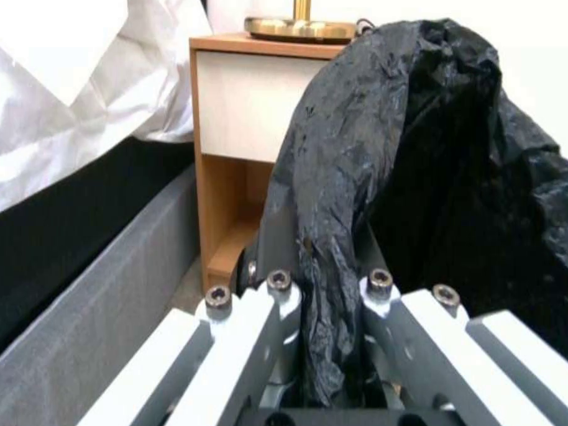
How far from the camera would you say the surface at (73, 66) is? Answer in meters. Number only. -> 0.277
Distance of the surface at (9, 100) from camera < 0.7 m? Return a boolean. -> true
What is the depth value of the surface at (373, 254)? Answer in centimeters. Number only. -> 10.4
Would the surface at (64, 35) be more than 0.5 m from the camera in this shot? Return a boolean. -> false
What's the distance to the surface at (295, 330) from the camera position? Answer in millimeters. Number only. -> 91
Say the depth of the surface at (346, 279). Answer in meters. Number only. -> 0.092
